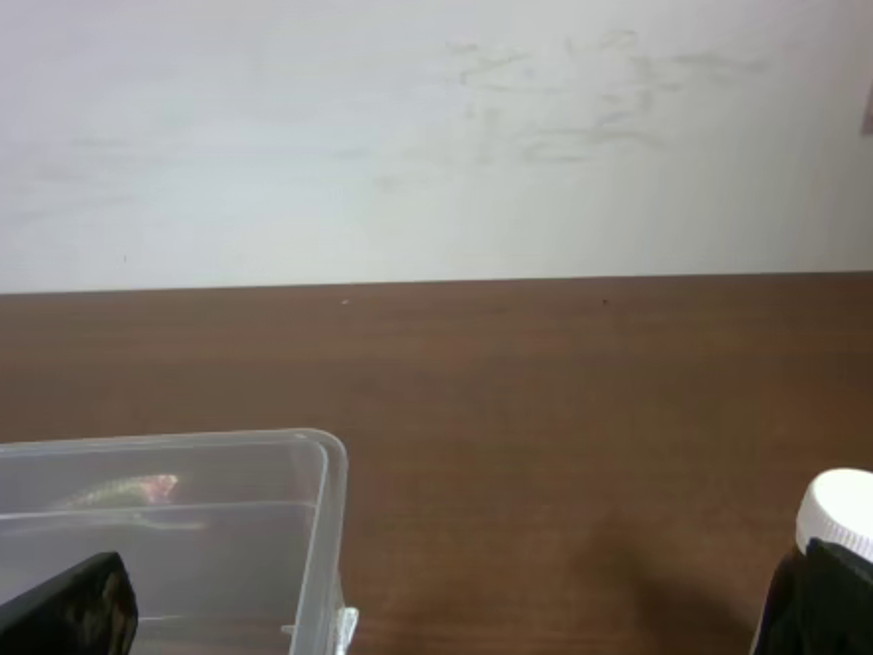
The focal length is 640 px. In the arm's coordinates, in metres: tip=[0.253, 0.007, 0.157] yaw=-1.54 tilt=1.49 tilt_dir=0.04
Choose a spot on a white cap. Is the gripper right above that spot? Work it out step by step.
White cap: pixel (860, 513)
Going straight down, the gripper lands: below the image
Offset right in the image: about 0.118 m
Offset up in the image: about 0.071 m
Image right, in the arm's axes = (cos(yaw), sin(yaw)) = (cos(-1.54), sin(-1.54)) = (0.031, -1.000)
Image up, in the arm's axes = (-sin(yaw), cos(yaw)) = (1.000, 0.031)
Move = offset right * image right + offset up * image up = 0.118 * (0.031, -1.000) + 0.071 * (1.000, 0.031) = (0.075, -0.116) m
Goal = tip + move = (0.253, 0.007) + (0.075, -0.116) = (0.328, -0.109) m
Length of the move = sqrt(0.075^2 + (-0.116)^2) = 0.138 m
Lined up (within 0.02 m)? 0.138 >= 0.02, so no
